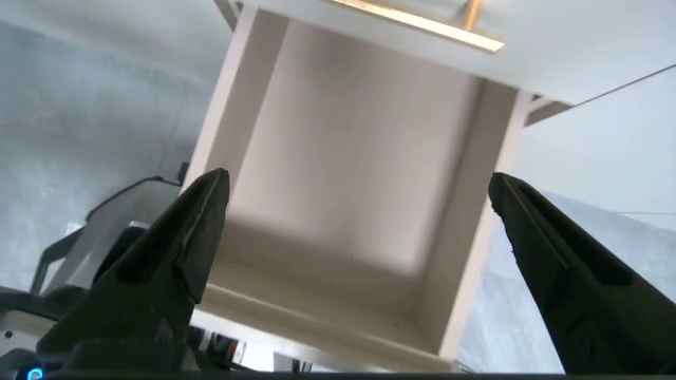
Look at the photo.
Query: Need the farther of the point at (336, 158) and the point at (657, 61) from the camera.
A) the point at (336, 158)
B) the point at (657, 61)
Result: A)
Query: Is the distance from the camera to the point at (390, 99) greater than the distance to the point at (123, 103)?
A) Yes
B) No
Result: B)
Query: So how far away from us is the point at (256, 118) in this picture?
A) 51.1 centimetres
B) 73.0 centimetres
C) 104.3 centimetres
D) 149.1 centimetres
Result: A)
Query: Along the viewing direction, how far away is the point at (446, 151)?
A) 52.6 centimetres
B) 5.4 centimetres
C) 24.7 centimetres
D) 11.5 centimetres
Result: A)
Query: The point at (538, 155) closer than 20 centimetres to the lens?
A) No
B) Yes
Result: A)
